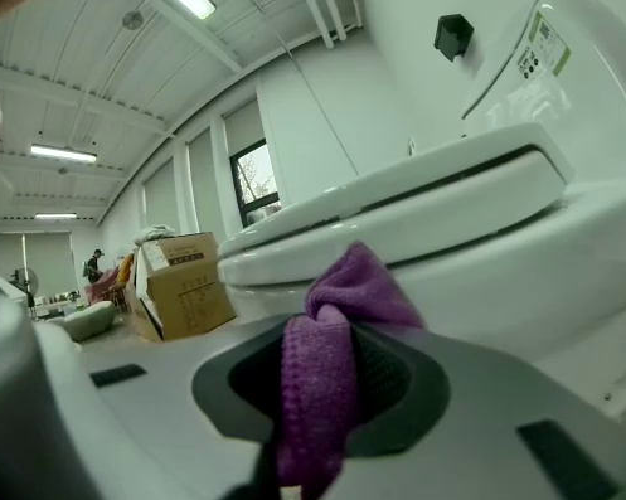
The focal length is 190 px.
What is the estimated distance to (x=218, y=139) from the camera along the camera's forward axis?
2281 mm

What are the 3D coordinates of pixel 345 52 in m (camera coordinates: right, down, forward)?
(0.352, -2.207, 1.432)

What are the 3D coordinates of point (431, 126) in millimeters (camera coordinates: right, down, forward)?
(918, -925, 1114)

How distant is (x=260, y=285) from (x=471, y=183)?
0.549 ft

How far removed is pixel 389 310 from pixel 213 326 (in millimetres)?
1424

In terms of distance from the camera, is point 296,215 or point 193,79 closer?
point 296,215

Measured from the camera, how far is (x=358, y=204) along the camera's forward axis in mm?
107

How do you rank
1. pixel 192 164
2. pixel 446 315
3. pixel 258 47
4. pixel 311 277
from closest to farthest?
pixel 446 315, pixel 311 277, pixel 258 47, pixel 192 164

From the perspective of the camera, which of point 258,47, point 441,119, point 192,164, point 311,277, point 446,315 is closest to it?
point 446,315

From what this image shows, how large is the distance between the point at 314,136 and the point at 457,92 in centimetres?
141.0

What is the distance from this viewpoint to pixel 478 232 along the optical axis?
87mm

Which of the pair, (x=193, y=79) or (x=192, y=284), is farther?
(x=193, y=79)

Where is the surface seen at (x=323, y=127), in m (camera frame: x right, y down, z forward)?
(0.096, -1.246, 1.693)

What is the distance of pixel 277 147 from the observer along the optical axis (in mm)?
1912

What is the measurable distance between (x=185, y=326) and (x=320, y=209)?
4.355 feet

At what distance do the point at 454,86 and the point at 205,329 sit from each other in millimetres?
2067

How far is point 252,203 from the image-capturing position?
2.416m

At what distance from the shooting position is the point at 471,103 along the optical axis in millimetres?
265

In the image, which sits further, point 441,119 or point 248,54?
point 248,54

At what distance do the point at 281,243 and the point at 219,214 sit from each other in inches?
110.89

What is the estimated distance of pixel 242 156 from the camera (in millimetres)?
2362

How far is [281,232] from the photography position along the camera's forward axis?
141mm

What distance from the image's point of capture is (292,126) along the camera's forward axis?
71.29 inches
